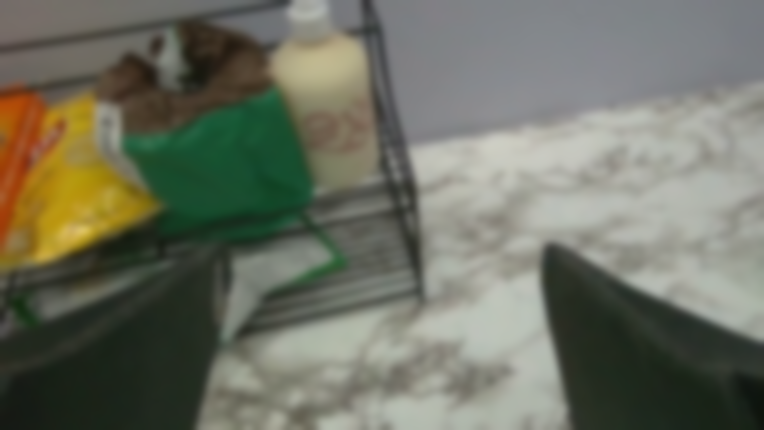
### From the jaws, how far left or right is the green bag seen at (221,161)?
Left: 12.8 centimeters.

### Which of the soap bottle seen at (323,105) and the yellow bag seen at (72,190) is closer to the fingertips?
The soap bottle.

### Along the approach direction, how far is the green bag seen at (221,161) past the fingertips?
19.0 centimeters.

